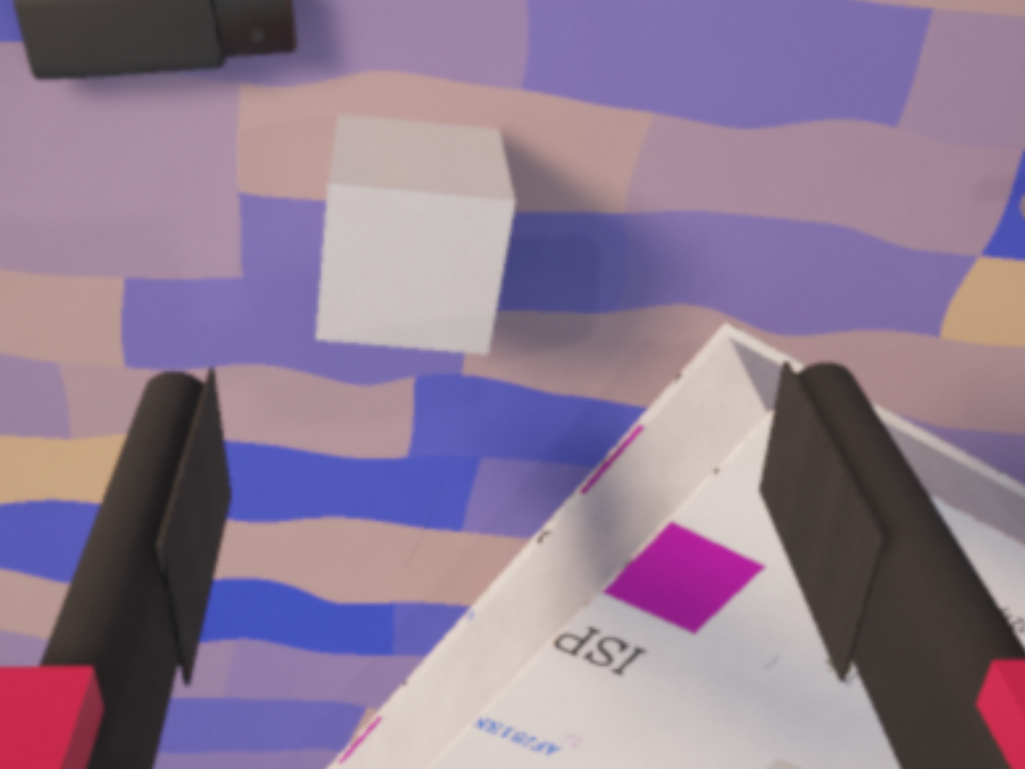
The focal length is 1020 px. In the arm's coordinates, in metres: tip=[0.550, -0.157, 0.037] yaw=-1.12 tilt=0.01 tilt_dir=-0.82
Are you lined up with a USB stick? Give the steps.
USB stick: at (151, 22)
Going straight down, the gripper lands at: (485, 353)
Gap right in the picture: about -0.052 m
Gap up in the picture: about 0.049 m
Picture right, in the arm's axes = (cos(yaw), sin(yaw)) = (cos(-1.12), sin(-1.12)) = (0.436, -0.900)
Picture up, in the arm's axes = (-sin(yaw), cos(yaw)) = (0.900, 0.436)
Move = gap right * picture right + gap up * picture up = -0.052 * (0.436, -0.900) + 0.049 * (0.900, 0.436) = (0.021, 0.068) m
Goal = tip + move = (0.550, -0.157) + (0.021, 0.068) = (0.571, -0.089) m
Distance to move = sqrt(0.021^2 + 0.068^2) = 0.071 m
Lined up (within 0.02 m)? 0.071 >= 0.02, so no
